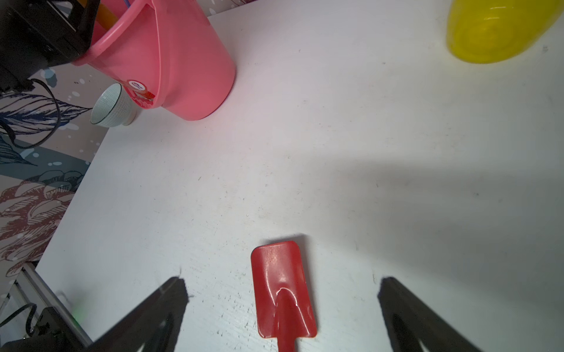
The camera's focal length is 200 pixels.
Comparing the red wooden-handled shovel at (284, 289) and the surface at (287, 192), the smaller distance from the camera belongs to the red wooden-handled shovel at (284, 289).
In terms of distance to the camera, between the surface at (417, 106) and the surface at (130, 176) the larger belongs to the surface at (130, 176).
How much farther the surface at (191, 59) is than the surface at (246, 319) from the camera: 6 centimetres.
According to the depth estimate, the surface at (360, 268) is 21 centimetres from the camera.
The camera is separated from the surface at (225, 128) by 37 centimetres.
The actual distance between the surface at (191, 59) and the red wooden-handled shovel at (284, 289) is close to 33 centimetres.
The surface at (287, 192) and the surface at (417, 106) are 19 centimetres apart.
